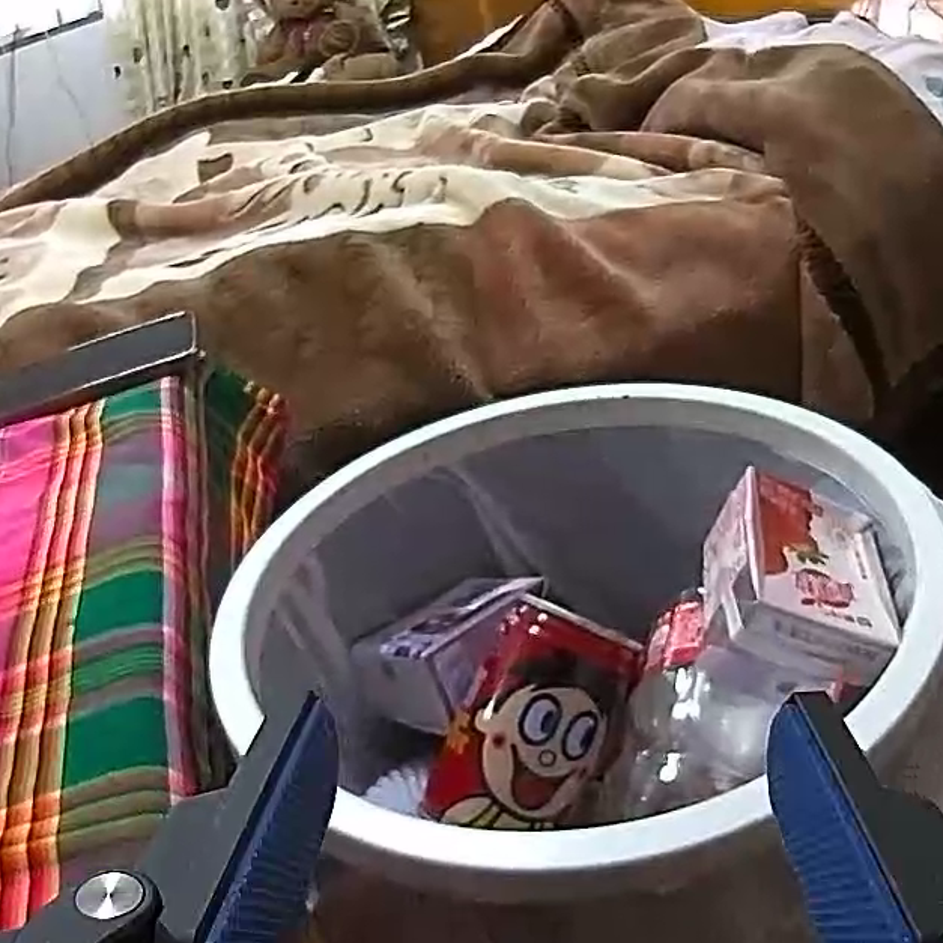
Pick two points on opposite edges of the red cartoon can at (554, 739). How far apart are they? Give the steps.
Physical span ≈ 4.9 cm
Edge pixels: (471, 701), (606, 763)
Span in pixels = √((606 - 471)² + (763 - 701)²) = 149 px
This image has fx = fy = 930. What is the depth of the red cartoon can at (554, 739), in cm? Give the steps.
Depth = focal length × physical span / span in pixels = 930 × 4.9 / 149 = 30.6 cm
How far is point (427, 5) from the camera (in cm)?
237.1
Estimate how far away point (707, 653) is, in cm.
27.0
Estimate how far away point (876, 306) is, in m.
0.77
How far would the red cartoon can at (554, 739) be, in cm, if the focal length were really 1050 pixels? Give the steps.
Depth = focal length × physical span / span in pixels = 1050 × 4.9 / 149 = 34.5 cm
